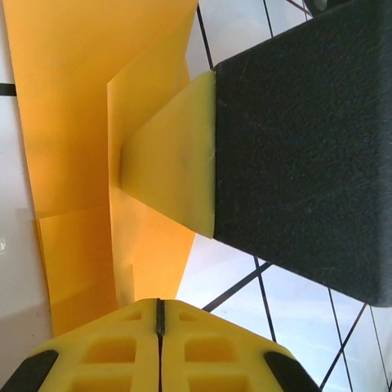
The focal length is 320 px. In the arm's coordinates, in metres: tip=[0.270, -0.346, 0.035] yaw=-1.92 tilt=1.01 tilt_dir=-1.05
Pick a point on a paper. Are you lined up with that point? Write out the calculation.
Paper: pixel (68, 123)
Where the gripper would land, going straight down: (106, 309)
Offset right in the picture: about -0.021 m
Offset up in the picture: about 0.063 m
Picture right, in the arm's axes = (cos(yaw), sin(yaw)) = (cos(-1.92), sin(-1.92)) = (-0.342, -0.940)
Picture up, in the arm's axes = (-sin(yaw), cos(yaw)) = (0.940, -0.342)
Move = offset right * picture right + offset up * picture up = -0.021 * (-0.342, -0.940) + 0.063 * (0.940, -0.342) = (0.066, -0.002) m
New position = tip + move = (0.270, -0.346) + (0.066, -0.002) = (0.336, -0.348) m
Length of the move = sqrt(0.066^2 + (-0.002)^2) = 0.066 m
Lined up (within 0.02 m)? 0.066 >= 0.02, so no
